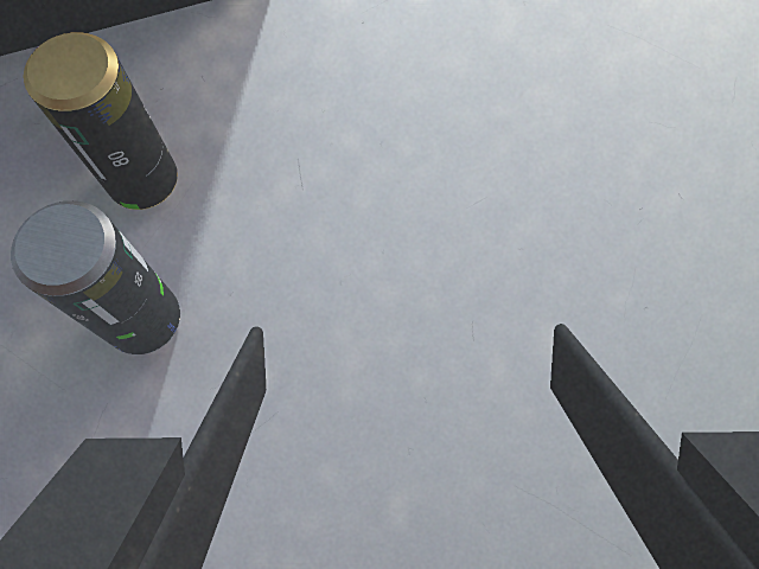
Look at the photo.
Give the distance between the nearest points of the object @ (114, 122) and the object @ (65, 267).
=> 5.6cm.
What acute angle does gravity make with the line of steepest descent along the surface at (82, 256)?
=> 90 deg.
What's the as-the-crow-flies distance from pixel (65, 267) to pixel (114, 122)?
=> 10.7cm.
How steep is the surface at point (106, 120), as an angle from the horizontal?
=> 90 deg.
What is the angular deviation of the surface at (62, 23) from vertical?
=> 0 deg.
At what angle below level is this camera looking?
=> 70 deg.
